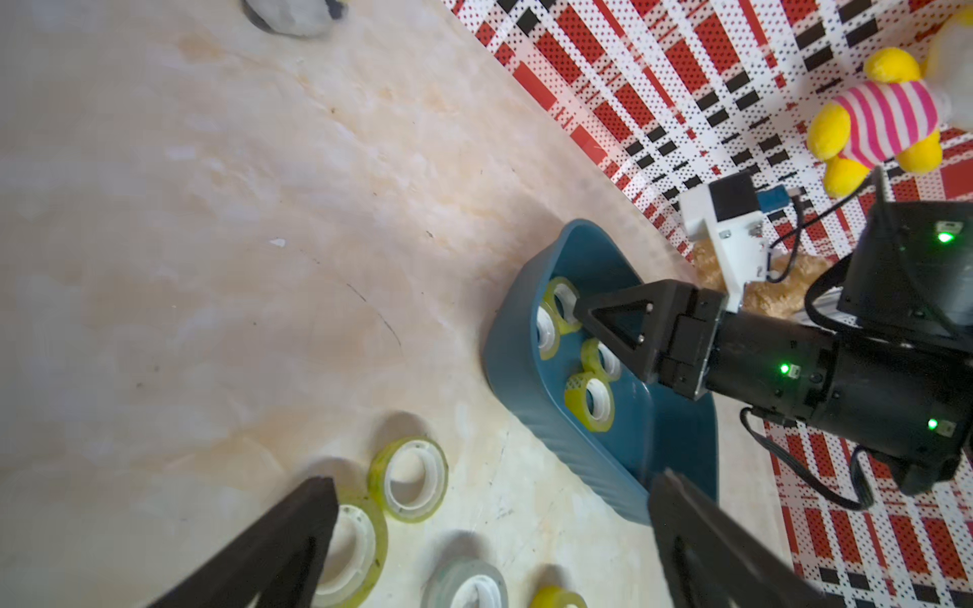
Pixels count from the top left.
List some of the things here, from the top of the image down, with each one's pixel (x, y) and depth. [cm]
- red checkered cloth: [668, 98], 44.9 cm
- brown plush toy: [783, 300], 41.6 cm
- yellow tape roll: [548, 333], 28.6 cm
- yellow tape roll: [599, 418], 30.1 cm
- blue plastic bin: [655, 429], 36.5 cm
- yellow tape roll: [429, 498], 18.7 cm
- yellow tape roll: [360, 516], 16.3 cm

